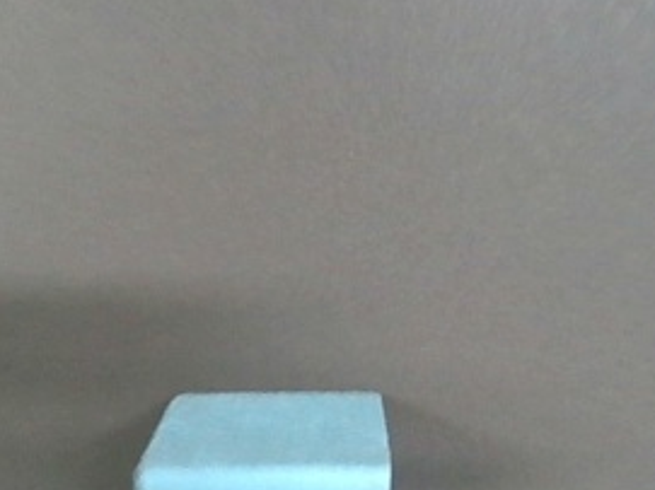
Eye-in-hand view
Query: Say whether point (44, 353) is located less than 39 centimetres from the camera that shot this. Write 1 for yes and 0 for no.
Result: 1
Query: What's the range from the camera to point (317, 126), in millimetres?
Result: 264 millimetres.
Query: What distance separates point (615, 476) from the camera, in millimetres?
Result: 278 millimetres.
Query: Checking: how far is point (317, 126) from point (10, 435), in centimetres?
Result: 13.0 centimetres.
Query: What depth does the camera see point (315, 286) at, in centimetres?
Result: 27.0 centimetres.
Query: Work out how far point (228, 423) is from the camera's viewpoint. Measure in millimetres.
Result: 237 millimetres.
